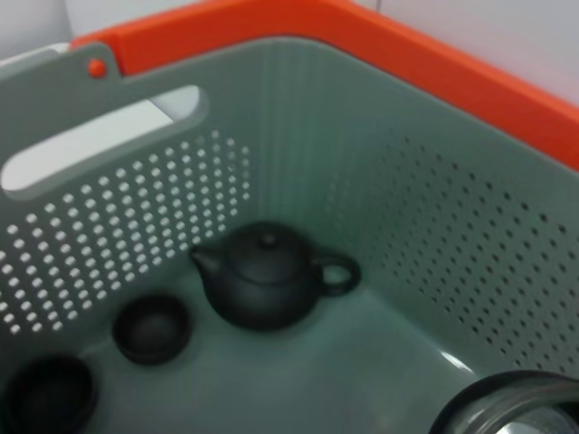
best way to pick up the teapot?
Grip it by the loop handle or around the body, keeping it level so the lid doesn't fall off.
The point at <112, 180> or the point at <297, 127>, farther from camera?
point at <297, 127>
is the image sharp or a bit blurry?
It's a bit blurry, with soft edges and little fine detail.
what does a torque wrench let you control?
How tight a fastener gets
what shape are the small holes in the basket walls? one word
Round
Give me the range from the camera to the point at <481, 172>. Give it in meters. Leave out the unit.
0.276
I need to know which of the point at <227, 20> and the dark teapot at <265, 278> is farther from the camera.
dark teapot at <265, 278>
